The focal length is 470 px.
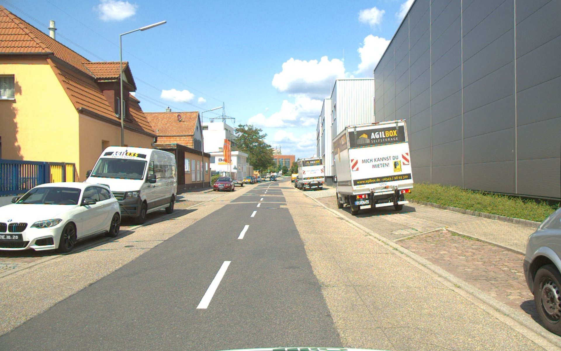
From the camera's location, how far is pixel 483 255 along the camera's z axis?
8.94 meters

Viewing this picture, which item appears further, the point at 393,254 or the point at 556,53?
the point at 556,53

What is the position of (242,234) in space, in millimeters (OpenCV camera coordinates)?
(-1122, 1527, 12274)

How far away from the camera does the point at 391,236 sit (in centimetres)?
1201

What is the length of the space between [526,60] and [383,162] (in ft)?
18.4

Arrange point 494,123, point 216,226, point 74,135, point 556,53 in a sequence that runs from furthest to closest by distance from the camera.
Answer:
1. point 74,135
2. point 494,123
3. point 216,226
4. point 556,53

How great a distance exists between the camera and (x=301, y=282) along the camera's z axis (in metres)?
6.91

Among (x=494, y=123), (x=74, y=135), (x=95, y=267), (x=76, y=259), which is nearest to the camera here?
(x=95, y=267)

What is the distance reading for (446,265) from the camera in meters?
8.36

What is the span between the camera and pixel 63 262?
884cm

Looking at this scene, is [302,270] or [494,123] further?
[494,123]

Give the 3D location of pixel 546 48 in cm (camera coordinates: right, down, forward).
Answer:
(720, -326, 1301)

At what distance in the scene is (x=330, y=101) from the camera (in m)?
62.6

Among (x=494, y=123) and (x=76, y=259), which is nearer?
(x=76, y=259)

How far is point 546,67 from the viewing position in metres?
13.0

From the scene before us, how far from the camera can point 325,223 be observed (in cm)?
1555

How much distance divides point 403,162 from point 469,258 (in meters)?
8.86

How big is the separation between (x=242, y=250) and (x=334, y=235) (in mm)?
3695

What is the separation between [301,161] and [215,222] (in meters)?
33.4

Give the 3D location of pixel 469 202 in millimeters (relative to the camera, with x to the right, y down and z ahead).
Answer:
(6479, 1001, 16600)

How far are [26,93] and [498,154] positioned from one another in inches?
734

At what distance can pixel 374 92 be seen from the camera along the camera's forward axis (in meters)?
50.2

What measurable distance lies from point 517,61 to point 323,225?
780 centimetres
